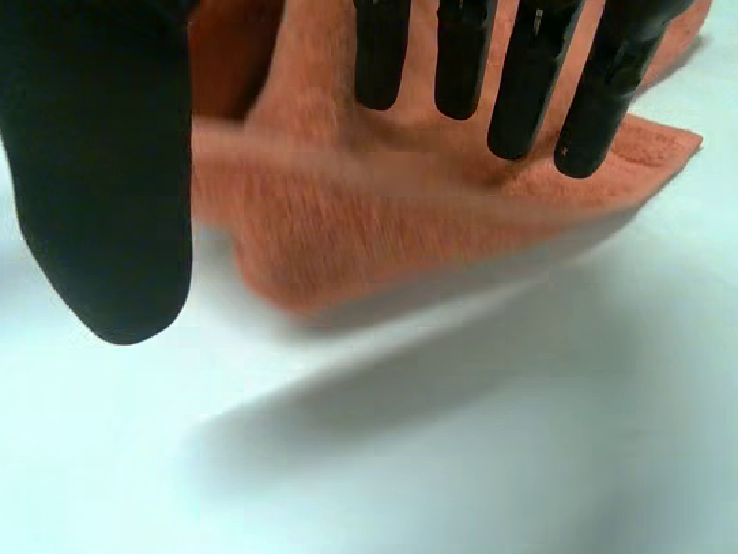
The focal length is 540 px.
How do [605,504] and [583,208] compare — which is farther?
[583,208]

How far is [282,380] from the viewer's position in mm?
255

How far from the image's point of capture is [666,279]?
272 mm

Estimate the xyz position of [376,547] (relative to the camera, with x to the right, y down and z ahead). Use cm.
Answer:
(0.3, 10.4, 20.9)

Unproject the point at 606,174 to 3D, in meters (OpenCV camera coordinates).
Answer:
(0.138, -0.059, 0.308)

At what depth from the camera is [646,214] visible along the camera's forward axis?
299mm

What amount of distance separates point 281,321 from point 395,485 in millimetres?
98

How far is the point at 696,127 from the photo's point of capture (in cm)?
33.9

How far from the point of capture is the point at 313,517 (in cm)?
21.7

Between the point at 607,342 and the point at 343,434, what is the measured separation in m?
0.131

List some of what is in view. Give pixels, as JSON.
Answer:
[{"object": "towel", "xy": [390, 207]}]

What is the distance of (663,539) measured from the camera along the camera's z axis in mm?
205

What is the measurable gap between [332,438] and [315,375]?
0.032 m

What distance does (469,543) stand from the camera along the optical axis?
20.8cm

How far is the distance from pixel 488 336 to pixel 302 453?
102 mm

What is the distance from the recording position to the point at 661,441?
226mm
